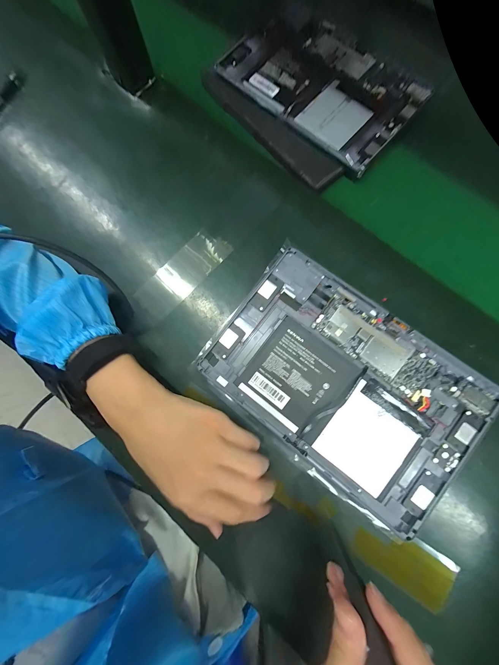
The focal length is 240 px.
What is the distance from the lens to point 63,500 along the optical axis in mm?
220

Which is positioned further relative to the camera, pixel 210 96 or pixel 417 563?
pixel 210 96

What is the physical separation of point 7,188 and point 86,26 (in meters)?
0.277

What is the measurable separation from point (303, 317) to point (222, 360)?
96 millimetres

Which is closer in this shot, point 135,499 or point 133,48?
point 135,499

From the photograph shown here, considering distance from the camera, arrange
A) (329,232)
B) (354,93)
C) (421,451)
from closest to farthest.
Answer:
(421,451) → (329,232) → (354,93)

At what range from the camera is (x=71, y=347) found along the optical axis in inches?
8.79

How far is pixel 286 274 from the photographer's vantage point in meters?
0.264

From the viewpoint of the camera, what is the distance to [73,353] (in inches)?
8.76

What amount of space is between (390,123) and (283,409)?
1.261ft

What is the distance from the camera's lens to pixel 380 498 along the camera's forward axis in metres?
0.227

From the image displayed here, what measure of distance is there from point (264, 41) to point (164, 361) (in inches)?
18.47

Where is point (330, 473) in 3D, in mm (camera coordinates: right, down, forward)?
(77, 134, 233)

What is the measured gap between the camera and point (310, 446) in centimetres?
23.8

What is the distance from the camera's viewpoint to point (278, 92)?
13.11 inches

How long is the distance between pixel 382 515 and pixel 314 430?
9.5cm

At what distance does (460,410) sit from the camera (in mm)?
234

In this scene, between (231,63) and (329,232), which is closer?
(329,232)

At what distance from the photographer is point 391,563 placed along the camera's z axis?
0.784ft

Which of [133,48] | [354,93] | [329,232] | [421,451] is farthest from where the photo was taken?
[133,48]

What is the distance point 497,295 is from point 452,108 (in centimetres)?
45.1

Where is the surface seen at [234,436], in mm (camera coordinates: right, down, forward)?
(-12, 87, 204)

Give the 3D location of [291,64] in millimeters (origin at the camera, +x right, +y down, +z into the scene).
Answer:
(57, -370, 338)
